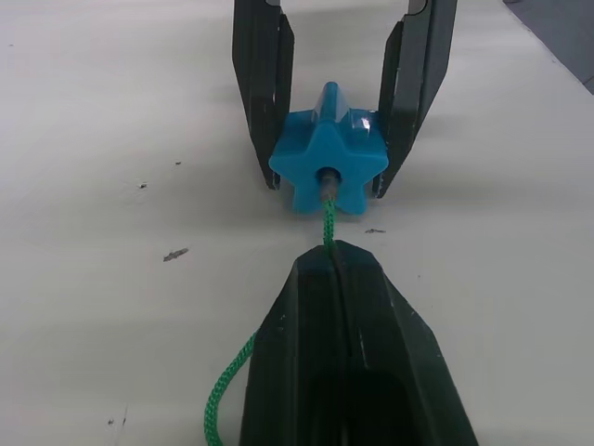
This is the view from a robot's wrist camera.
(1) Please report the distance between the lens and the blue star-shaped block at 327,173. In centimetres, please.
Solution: 10.8 centimetres
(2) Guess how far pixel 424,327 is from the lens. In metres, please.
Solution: 0.067 metres
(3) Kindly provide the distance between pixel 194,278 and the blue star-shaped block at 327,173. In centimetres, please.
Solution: 5.0 centimetres
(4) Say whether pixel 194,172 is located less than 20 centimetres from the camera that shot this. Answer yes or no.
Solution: yes
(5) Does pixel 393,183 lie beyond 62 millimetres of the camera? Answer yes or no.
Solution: yes
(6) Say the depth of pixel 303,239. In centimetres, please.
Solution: 11.5 centimetres
